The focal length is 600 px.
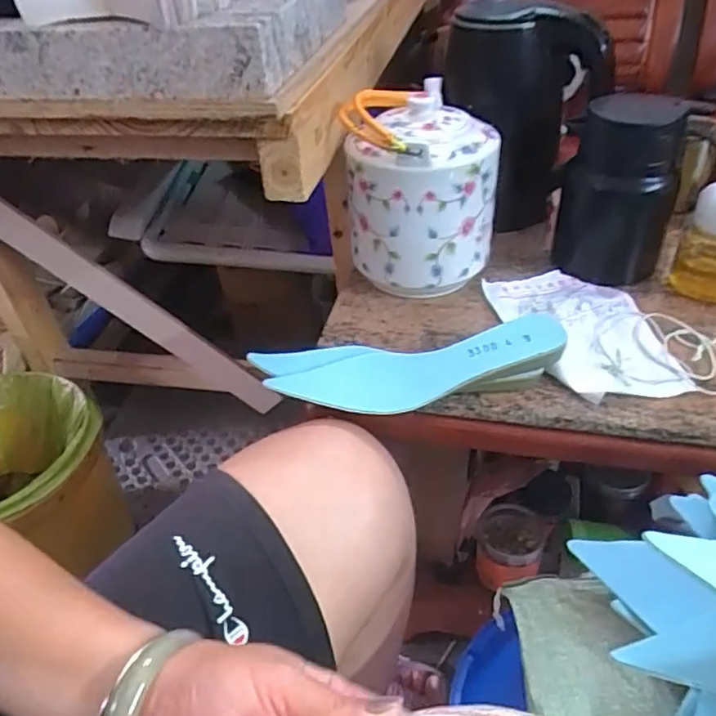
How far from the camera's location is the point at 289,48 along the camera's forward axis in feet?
1.664

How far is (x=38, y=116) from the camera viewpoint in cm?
52.0

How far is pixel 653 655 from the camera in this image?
0.340 metres

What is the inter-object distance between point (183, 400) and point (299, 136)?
0.779 m

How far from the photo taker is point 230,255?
43.89 inches

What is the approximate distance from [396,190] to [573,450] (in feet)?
0.934

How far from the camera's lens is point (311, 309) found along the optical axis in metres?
1.318

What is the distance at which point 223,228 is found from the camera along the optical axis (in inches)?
48.12

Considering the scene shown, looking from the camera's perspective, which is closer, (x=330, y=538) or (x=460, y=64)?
(x=330, y=538)

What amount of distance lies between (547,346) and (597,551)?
0.557ft

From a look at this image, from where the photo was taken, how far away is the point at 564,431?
0.515 meters

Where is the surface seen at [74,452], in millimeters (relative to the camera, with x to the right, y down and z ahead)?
(-370, 123, 782)

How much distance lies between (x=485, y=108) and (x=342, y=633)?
59.2cm

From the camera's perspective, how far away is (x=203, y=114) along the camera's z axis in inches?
18.75

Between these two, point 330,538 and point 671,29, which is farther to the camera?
point 671,29

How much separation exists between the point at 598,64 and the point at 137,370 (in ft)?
2.665

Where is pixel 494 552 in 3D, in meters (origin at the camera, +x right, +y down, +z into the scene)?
(0.175, 0.248, 0.763)

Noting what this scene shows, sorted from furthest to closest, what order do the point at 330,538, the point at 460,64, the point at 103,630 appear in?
the point at 460,64 → the point at 330,538 → the point at 103,630

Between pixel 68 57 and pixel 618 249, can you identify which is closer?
pixel 68 57

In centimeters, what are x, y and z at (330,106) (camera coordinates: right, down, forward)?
(-2.7, -24.7, 58.6)

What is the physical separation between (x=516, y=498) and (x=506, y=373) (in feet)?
1.123

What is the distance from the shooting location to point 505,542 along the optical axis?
0.785 metres

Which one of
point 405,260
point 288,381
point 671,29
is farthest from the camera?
point 671,29
